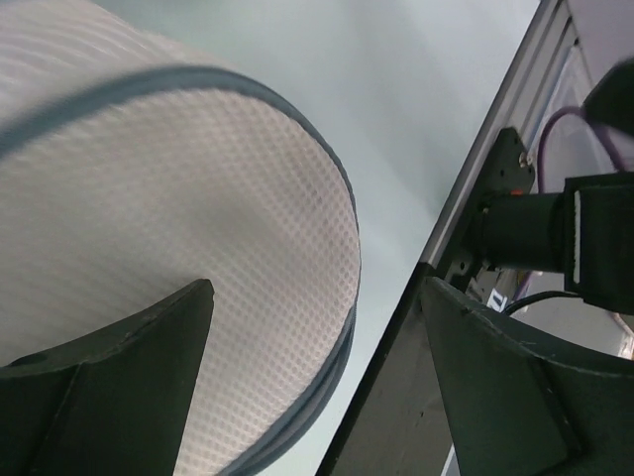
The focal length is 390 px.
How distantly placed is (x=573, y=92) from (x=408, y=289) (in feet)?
1.201

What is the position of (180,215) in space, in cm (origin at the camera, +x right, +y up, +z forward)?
(-4.6, 0.8, 12.8)

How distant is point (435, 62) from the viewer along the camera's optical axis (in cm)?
29.9

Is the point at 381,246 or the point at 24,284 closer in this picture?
the point at 24,284

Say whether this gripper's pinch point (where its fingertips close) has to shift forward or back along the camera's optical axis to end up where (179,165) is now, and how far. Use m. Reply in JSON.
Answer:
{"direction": "back", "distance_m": 0.025}

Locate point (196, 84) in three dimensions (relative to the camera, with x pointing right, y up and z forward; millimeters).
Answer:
(-40, 50, 123)

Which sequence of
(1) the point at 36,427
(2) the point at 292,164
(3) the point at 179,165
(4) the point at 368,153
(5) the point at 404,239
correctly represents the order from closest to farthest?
(1) the point at 36,427
(3) the point at 179,165
(2) the point at 292,164
(4) the point at 368,153
(5) the point at 404,239

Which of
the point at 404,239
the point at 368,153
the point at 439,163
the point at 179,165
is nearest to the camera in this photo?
the point at 179,165

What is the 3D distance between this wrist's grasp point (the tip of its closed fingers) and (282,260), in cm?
1.9

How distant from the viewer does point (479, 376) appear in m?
0.097

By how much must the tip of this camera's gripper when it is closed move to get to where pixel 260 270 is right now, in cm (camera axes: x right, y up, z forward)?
(-2.2, 0.6, 0.3)

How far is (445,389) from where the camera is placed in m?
0.124

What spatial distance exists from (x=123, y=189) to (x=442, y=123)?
0.259 metres

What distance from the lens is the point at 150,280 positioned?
12.5 centimetres

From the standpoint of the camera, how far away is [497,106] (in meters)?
0.361

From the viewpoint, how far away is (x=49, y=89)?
100 mm

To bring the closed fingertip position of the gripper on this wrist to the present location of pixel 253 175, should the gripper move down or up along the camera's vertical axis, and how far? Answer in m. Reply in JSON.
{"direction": "up", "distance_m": 0.042}

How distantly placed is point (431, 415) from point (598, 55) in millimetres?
474

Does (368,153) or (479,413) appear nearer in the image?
(479,413)

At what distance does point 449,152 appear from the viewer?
1.030 feet

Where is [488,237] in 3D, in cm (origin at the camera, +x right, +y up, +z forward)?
(13.6, 0.3, 31.2)

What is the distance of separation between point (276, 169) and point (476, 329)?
91mm

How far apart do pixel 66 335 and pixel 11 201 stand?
3.9 centimetres

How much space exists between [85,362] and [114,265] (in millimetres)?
50

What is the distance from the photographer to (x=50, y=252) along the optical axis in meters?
0.103

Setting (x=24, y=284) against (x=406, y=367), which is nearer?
(x=24, y=284)

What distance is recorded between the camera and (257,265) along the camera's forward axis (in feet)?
0.496
